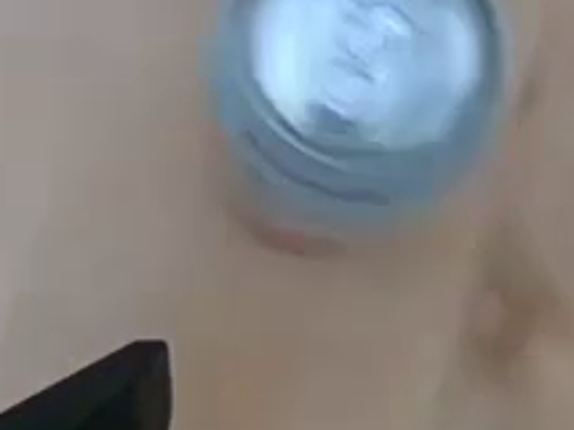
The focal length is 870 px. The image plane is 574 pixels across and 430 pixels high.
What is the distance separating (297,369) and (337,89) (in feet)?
0.449

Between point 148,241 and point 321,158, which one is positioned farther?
point 148,241

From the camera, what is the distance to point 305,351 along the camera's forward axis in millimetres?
284

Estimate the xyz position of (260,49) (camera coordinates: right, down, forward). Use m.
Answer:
(-0.005, -0.032, 0.170)

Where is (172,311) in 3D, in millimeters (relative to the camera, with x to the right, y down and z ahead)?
(-36, 31, 282)

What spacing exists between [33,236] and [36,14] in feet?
0.236

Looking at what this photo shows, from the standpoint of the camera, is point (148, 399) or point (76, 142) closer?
point (148, 399)

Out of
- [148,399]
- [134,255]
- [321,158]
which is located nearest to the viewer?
[148,399]

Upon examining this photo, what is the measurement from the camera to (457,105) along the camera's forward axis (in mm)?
173

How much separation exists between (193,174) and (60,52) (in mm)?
58

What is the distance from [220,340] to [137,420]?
0.188 meters

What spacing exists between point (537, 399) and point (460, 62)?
0.157 m

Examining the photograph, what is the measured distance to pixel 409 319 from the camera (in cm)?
28.8

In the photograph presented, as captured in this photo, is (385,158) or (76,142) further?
(76,142)

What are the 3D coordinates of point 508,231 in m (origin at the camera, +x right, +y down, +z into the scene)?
(0.077, 0.006, 0.293)

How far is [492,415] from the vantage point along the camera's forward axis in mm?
287

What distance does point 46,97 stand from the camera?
0.935 ft

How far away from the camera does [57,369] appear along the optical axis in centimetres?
27.7

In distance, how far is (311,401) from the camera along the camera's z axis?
0.928 feet

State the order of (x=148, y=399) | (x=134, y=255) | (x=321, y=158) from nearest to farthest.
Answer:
(x=148, y=399)
(x=321, y=158)
(x=134, y=255)

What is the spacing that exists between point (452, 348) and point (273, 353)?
60mm

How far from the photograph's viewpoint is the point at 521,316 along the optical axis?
0.291m

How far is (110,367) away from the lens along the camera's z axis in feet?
0.323
